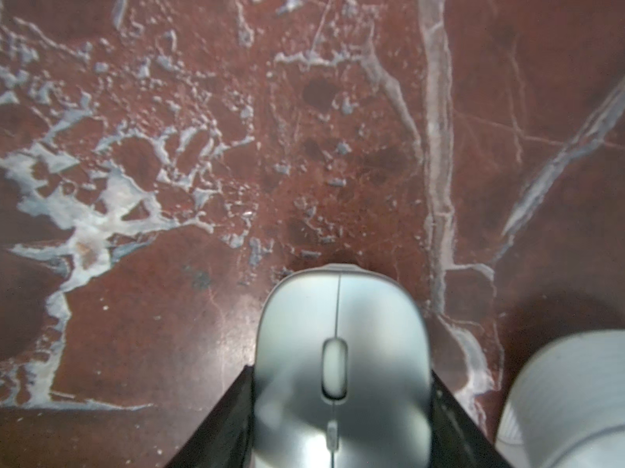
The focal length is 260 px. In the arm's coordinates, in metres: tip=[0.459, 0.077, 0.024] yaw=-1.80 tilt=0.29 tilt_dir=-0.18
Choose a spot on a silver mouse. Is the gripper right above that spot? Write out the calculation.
Silver mouse: pixel (343, 359)
Spot straight below the gripper: (337, 380)
Offset right in the picture ≈ 0.002 m
Offset up in the picture ≈ 0.017 m
Picture right, in the arm's axes = (cos(yaw), sin(yaw)) = (cos(-1.80), sin(-1.80)) = (-0.227, -0.974)
Picture up, in the arm's axes = (-sin(yaw), cos(yaw)) = (0.974, -0.227)
Move = offset right * picture right + offset up * picture up = 0.002 * (-0.227, -0.974) + 0.017 * (0.974, -0.227) = (0.016, -0.006) m
Target = tip + move = (0.459, 0.077) + (0.016, -0.006) = (0.475, 0.071) m
Distance to move = sqrt(0.016^2 + (-0.006)^2) = 0.017 m
Lined up (within 0.02 m)? 0.017 < 0.02, so yes
